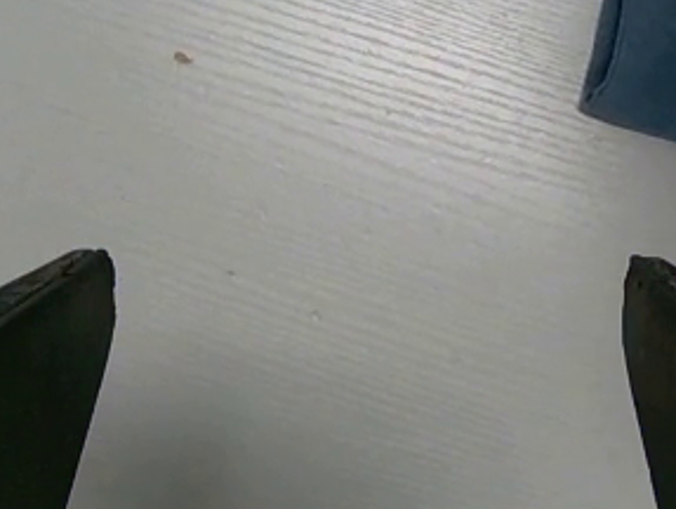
### I'd like to know which is nearer the camera: the surface at column 427, row 309 or the surface at column 5, row 507. Answer in a sentence.
For the surface at column 427, row 309 versus the surface at column 5, row 507, closer to the camera is the surface at column 5, row 507.

### Estimate the distance between the camera and the surface at column 663, row 241. (Unit: centimetres) Answer in a sentence.
The surface at column 663, row 241 sits 34.7 cm from the camera.

### Under 10 cm from the camera, the surface at column 474, row 262?
no

### What is the true 3D distance from the surface at column 663, row 241 to the surface at column 427, row 309? (Unit: centimetres) Answer in a sentence.
In the real scene, the surface at column 663, row 241 and the surface at column 427, row 309 are separated by 9.4 cm, point to point.

### I want to know how far the surface at column 272, row 283 is from the surface at column 5, row 507. (Unit: centimetres) Answer in a sentence.
The distance separating the surface at column 272, row 283 and the surface at column 5, row 507 is roughly 22.7 cm.

### Please compute the straight-line distance between the surface at column 474, row 262 and the surface at column 253, row 493. (Unit: centimetres) Answer in a sentence.
The distance of the surface at column 474, row 262 from the surface at column 253, row 493 is about 11.6 cm.

